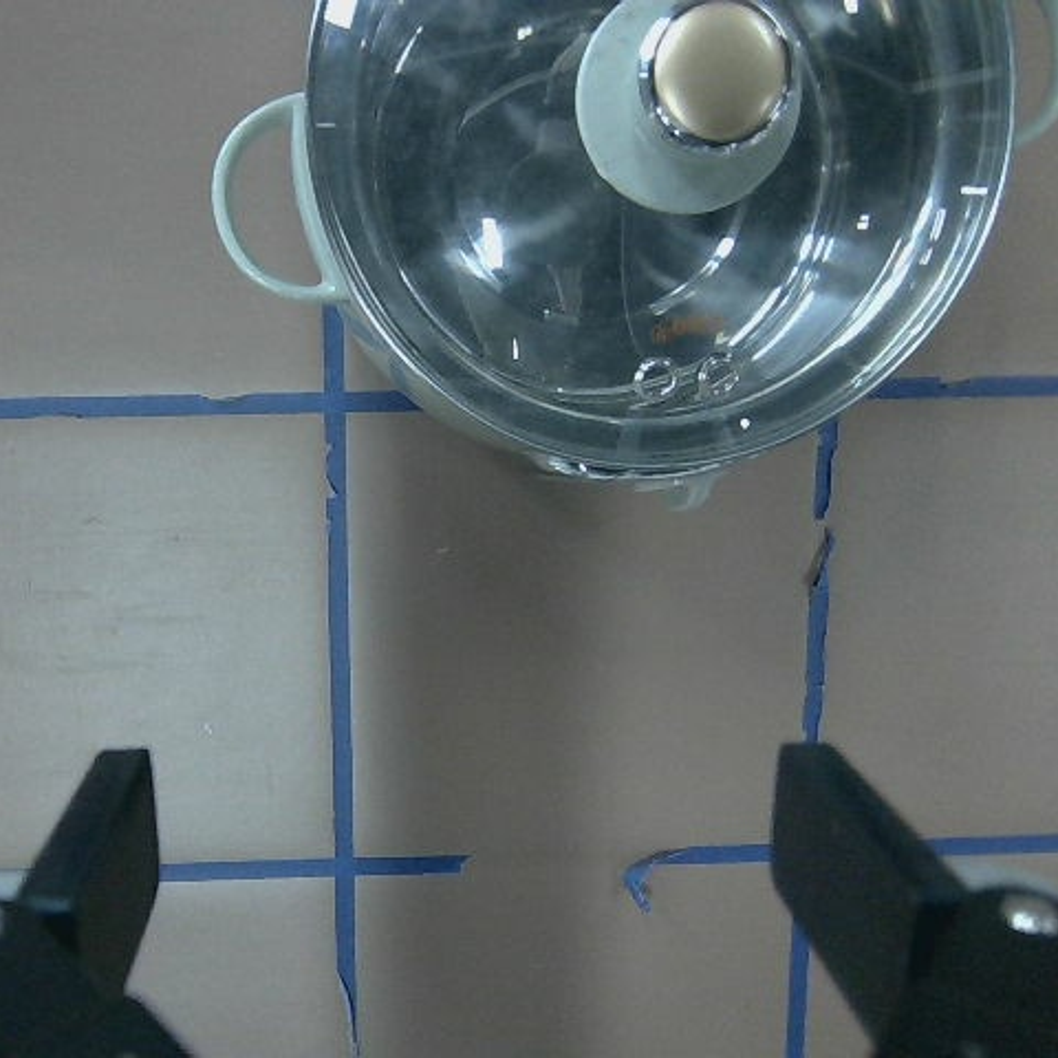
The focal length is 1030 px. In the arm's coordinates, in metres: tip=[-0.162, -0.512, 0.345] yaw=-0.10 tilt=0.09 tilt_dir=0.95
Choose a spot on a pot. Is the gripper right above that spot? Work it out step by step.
Pot: at (631, 236)
Going straight down, the gripper lands at: (397, 519)
Gap right in the image ≈ 0.095 m
Gap up in the image ≈ 0.121 m
Image right, in the arm's axes = (cos(yaw), sin(yaw)) = (cos(-0.10), sin(-0.10)) = (0.995, -0.100)
Image up, in the arm's axes = (-sin(yaw), cos(yaw)) = (0.100, 0.995)
Move = gap right × image right + gap up × image up = 0.095 × (0.995, -0.100) + 0.121 × (0.100, 0.995) = (0.107, 0.111) m
New position = tip + move = (-0.162, -0.512) + (0.107, 0.111) = (-0.055, -0.401) m
Length of the move = √(0.107² + 0.111²) = 0.154 m
Lined up (within 0.02 m)? 0.154 ≥ 0.02, so no
